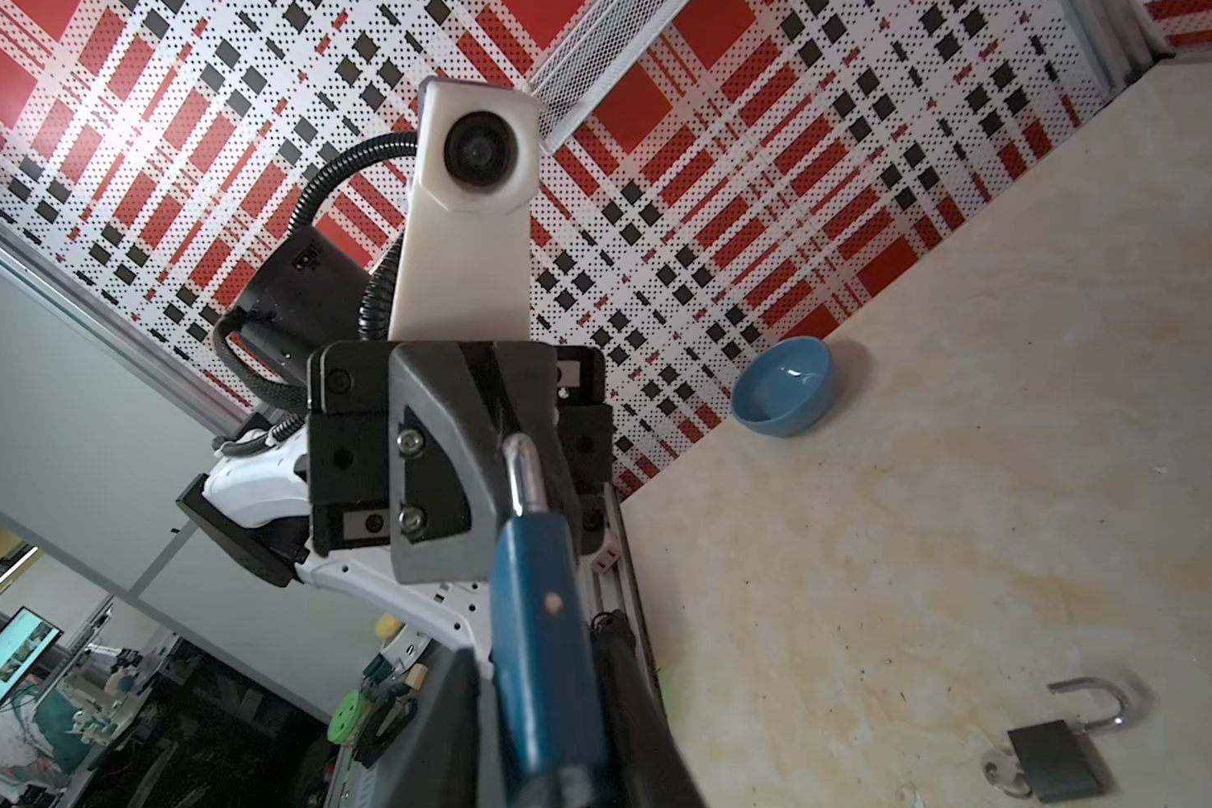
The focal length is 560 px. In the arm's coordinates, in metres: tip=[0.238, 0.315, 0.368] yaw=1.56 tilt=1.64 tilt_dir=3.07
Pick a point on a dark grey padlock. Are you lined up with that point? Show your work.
Dark grey padlock: pixel (1052, 773)
Where the gripper would land if it went straight down: below the picture
Offset right in the picture ≈ 0.060 m
Offset up in the picture ≈ 0.125 m
Picture right, in the arm's axes = (cos(yaw), sin(yaw)) = (cos(1.56), sin(1.56)) = (0.011, 1.000)
Picture up, in the arm's axes = (-sin(yaw), cos(yaw)) = (-1.000, 0.011)
Move = offset right × picture right + offset up × picture up = 0.060 × (0.011, 1.000) + 0.125 × (-1.000, 0.011) = (-0.124, 0.061) m
Target = tip + move = (0.238, 0.315) + (-0.124, 0.061) = (0.114, 0.376) m
Distance to move = √((-0.124)² + 0.061²) = 0.138 m
Lined up (within 0.02 m)? 0.138 ≥ 0.02, so no
